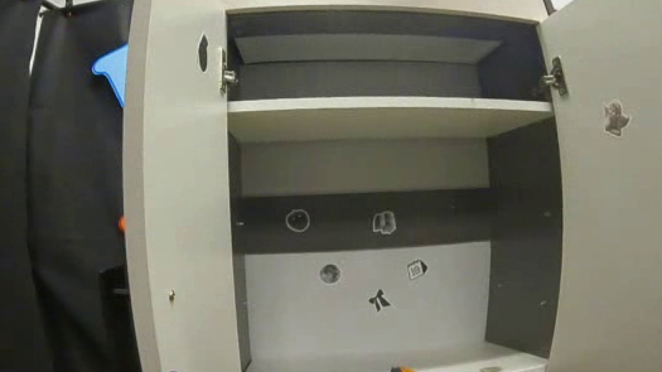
### Depth of the back panel near (372, 247) from the viewer? I need it in m. Answer in JSON.
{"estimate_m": 0.707}

### What distance separates pixel (506, 227) from the camera? I need it in m. Answer in JSON.
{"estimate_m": 0.650}

### How far is pixel (318, 188) to the back panel near (372, 247)? I need it in m. Answer in JSON.
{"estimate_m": 0.154}

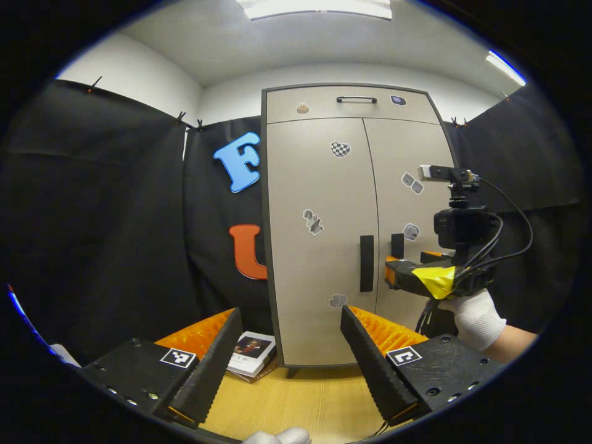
### Depth of the beige shoe cabinet near (321, 203) from the viewer? I need it in m. Answer in JSON.
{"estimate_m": 0.369}

### What distance separates pixel (380, 214) from the camera? I need it in m. Answer in JSON.
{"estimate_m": 0.353}

### How far is the beige shoe cabinet near (321, 203) to pixel (268, 92)? I need it in m. Answer in JSON.
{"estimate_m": 0.340}

